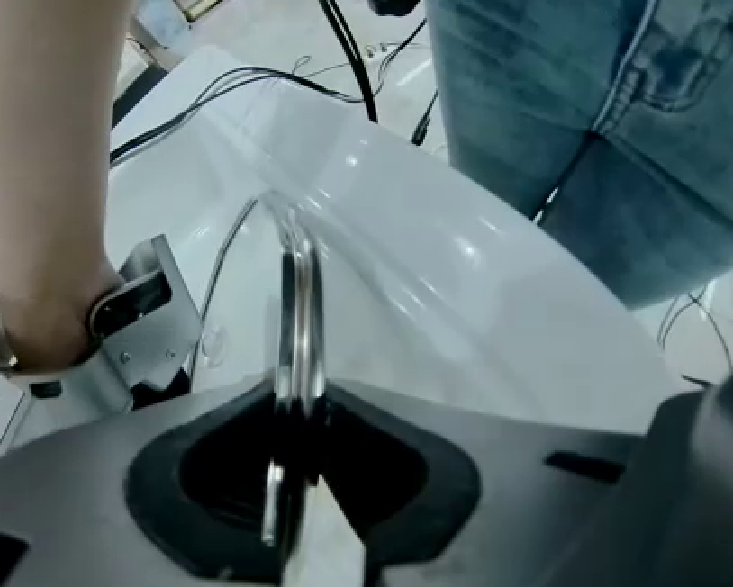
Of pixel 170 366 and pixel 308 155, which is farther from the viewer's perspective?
pixel 308 155

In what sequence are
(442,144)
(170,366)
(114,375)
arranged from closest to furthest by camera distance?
(114,375) → (170,366) → (442,144)

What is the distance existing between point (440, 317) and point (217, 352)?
0.282 m

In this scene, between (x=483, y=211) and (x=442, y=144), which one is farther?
(x=442, y=144)

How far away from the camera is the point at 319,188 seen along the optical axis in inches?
6.24

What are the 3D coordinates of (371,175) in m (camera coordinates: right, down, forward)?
(0.005, -0.068, 0.150)

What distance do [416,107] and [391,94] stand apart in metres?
0.136

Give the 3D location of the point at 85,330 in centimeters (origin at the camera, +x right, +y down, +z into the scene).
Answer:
(-11.8, 2.3, 7.9)

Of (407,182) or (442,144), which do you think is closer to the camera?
(407,182)

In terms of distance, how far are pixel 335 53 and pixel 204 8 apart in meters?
2.174

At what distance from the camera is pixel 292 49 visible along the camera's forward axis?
3.723 feet

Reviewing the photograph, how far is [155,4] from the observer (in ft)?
3.713

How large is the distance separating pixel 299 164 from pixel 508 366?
0.166 meters

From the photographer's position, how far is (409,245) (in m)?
0.143

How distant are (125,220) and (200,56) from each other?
0.240 meters

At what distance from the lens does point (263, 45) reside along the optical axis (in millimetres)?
1190

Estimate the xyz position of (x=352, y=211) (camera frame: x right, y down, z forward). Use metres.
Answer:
(-0.007, -0.047, 0.152)

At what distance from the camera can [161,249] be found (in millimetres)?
107

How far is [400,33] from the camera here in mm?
1042

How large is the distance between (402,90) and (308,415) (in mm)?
1270

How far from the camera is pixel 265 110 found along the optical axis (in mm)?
176

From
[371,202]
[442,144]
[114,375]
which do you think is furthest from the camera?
[442,144]

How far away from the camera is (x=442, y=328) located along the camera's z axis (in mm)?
138
